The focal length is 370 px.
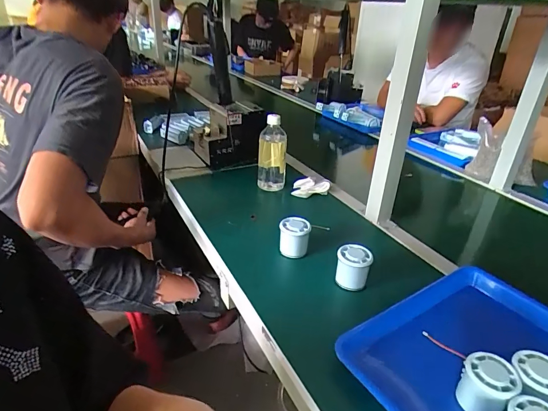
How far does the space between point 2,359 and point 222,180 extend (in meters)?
0.768

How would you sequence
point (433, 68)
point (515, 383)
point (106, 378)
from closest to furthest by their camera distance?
point (106, 378), point (515, 383), point (433, 68)

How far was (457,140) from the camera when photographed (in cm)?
122.0

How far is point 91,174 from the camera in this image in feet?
2.147

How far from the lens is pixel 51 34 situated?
70.3 cm

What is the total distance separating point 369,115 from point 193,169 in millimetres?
736

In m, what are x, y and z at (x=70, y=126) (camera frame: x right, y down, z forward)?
(-0.338, -0.131, 0.606)

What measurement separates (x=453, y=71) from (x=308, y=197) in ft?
3.739

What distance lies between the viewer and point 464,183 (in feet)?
3.596

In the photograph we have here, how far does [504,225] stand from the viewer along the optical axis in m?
1.073

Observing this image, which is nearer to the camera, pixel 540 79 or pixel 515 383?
pixel 515 383

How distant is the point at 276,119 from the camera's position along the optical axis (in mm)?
860

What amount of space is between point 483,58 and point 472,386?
4.784 feet

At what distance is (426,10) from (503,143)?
19.72 inches

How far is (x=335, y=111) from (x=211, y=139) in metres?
0.587

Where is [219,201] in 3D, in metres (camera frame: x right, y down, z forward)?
(-0.133, -0.010, 0.881)

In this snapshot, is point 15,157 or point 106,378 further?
point 15,157

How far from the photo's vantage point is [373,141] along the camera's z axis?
1.439m

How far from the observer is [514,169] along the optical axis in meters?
1.010

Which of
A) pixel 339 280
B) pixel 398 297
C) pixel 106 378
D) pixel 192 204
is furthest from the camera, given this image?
pixel 192 204

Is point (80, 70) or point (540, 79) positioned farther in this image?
point (540, 79)

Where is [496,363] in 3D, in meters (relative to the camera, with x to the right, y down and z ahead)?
(0.263, 0.186, 0.431)

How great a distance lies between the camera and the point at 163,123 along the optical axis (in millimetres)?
1265
